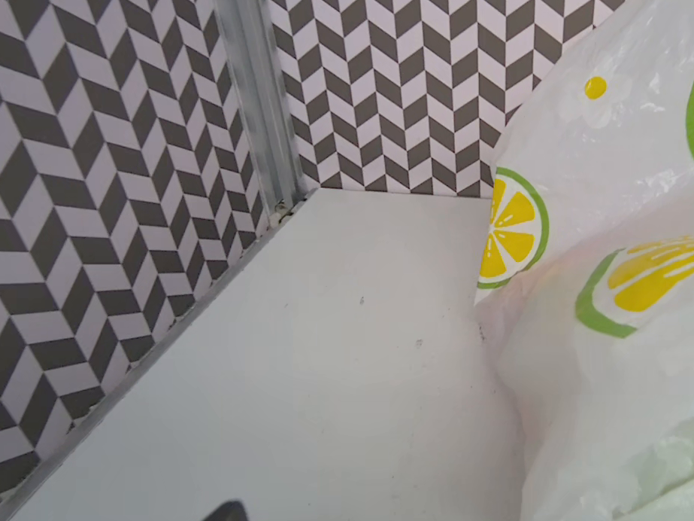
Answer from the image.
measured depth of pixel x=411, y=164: 20.4 inches.
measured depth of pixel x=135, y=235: 17.0 inches.
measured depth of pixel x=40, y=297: 14.5 inches.
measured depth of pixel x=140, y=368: 15.8 inches.
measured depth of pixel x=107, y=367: 16.4 inches.
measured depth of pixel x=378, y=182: 21.4 inches.
